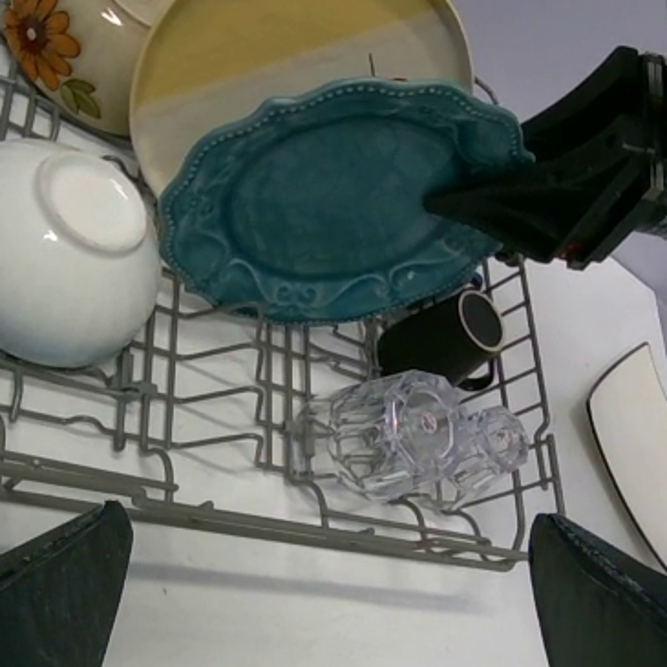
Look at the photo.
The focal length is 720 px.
**With pixel columns counted from the left edge, is the centre column minus the flower-painted dish near <75, 42>'s column negative or positive?
(A) negative (B) positive**
(B)

**To centre the flower-painted dish near <75, 42> in a zoomed-in view, which direction should the image itself be dragged, right or left?
(A) right (B) left**
(A)

**If the gripper's shell got scuffed by the orange flower near <39, 37>, which side, left or right in the camera's view, would the scuff least likely be on?
(A) right (B) left**
(A)

